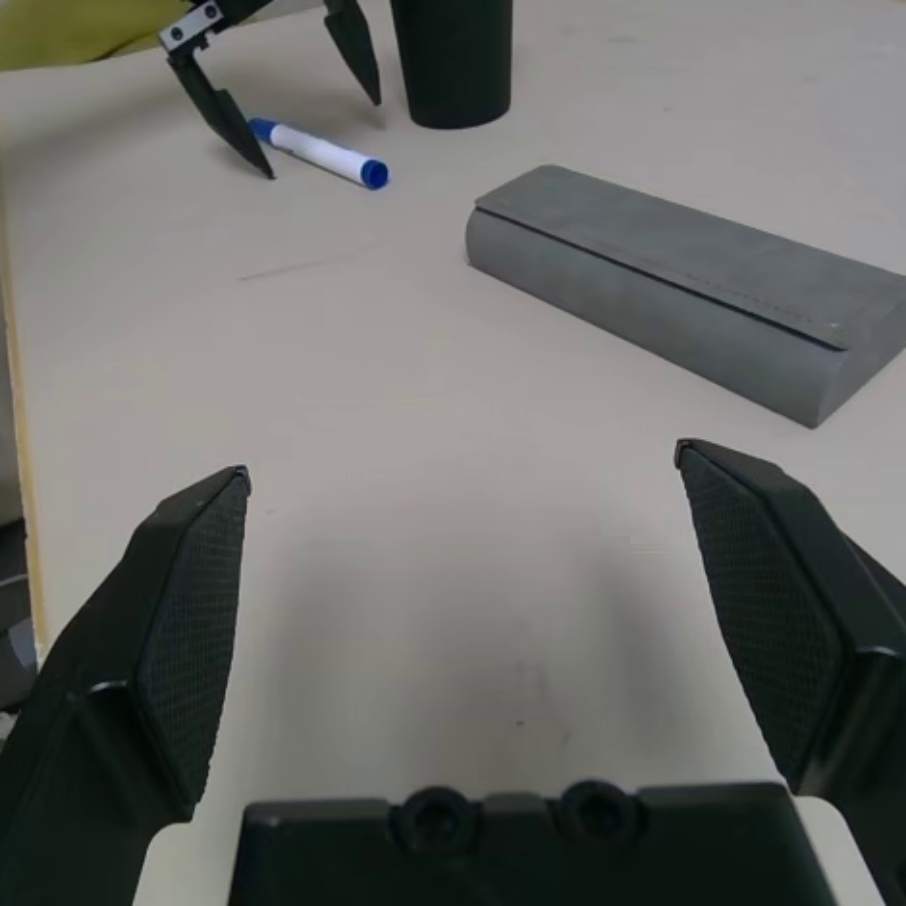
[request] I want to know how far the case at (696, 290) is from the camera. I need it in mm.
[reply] 252 millimeters
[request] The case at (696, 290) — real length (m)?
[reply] 0.16 meters
